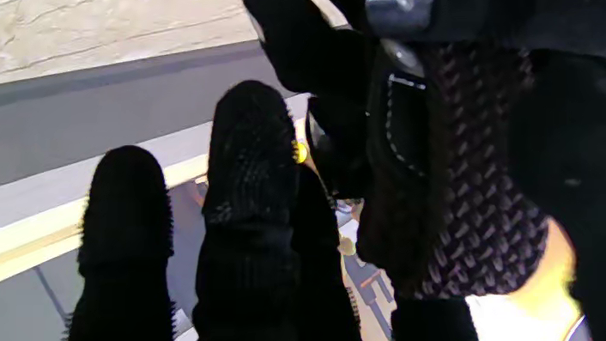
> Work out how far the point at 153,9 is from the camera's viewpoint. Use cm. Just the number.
38.2
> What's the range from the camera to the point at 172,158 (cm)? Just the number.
46.9
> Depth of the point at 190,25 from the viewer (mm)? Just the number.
450
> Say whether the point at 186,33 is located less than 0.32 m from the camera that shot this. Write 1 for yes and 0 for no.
0
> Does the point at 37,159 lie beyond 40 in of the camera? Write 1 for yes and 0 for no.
0
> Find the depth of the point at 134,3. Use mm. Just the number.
358
